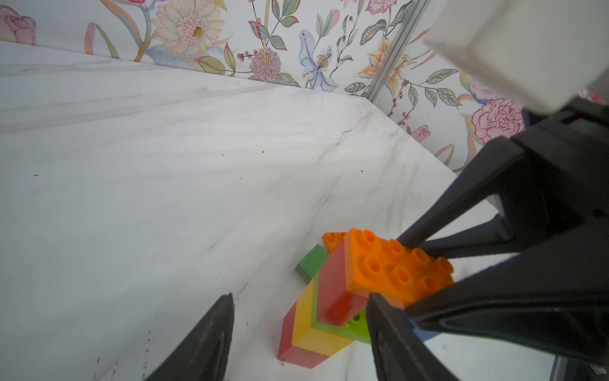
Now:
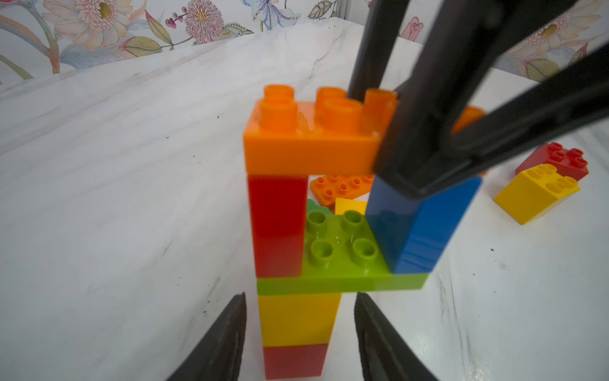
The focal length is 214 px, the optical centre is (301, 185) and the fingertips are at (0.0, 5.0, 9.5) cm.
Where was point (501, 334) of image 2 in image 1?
out of view
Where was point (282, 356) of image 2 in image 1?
[298, 352]
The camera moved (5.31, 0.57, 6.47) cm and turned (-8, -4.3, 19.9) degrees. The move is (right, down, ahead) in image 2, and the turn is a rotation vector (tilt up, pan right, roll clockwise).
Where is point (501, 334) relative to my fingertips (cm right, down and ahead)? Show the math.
Match in image 1: out of view, so can't triangulate
Depth: about 14.5 cm
Right of the camera: about 13.6 cm
Down from the camera: about 9.5 cm
From the fingertips = (right, down, depth) - fingertips = (13.6, 9.5, 14.5) - (0.0, 5.0, 9.5) = (13.6, 4.5, 5.0) cm
Between the fingers? no
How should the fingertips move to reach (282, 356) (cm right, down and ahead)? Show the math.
Match in image 1: (298, 352)
Lens distortion: small
With the camera's turn undone = (298, 352) rotated by (8, 4.3, -19.9) degrees = (361, 300)
Parallax in x = 361 - 282 = 79 px
Pixels from centre = 361 - 301 = 60 px
Depth = (focal length * move right - pixels from centre * move ahead) / parallax = (214 * 5.31 - 60 * 6.47) / 79 = (1136.34 - 388.2) / 79 = 748.14 / 79 = 9.5 cm
Right of the camera: about -0.8 cm
Down from the camera: about 7.1 cm
From the fingertips = (right, down, depth) - fingertips = (-0.8, 7.1, 9.5) - (0.0, 5.0, 9.5) = (-0.8, 2.1, 0.0) cm
Between the fingers? no
